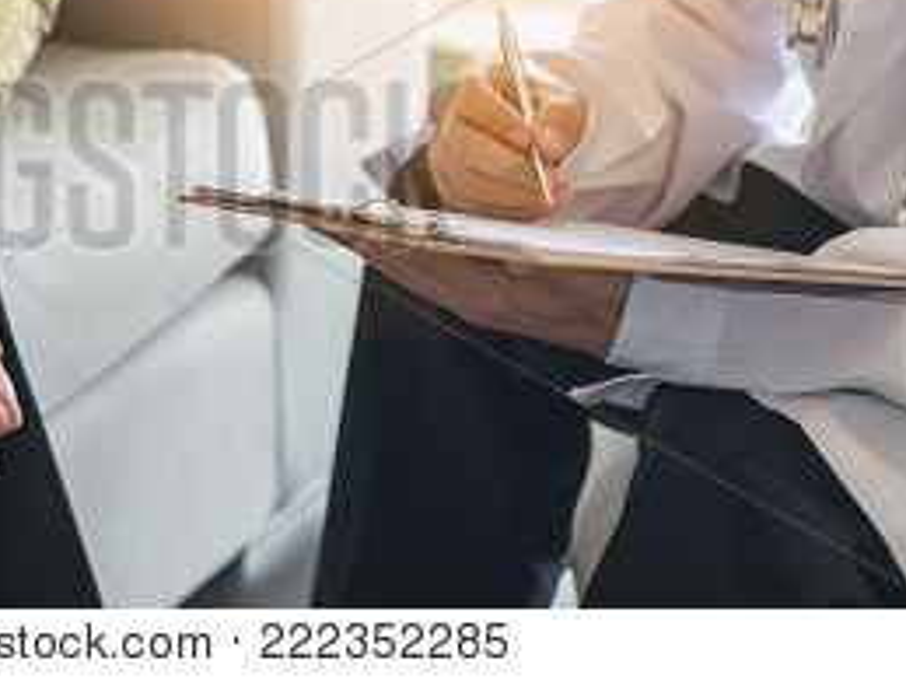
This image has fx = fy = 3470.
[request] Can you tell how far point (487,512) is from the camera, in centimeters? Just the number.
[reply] 211.4
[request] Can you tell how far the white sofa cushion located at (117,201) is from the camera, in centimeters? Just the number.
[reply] 232.2
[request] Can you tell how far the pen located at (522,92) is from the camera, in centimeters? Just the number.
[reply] 202.7
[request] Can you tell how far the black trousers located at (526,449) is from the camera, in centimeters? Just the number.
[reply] 209.4
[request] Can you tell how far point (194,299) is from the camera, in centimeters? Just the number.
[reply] 243.9
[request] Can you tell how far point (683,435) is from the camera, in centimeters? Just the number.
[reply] 191.5
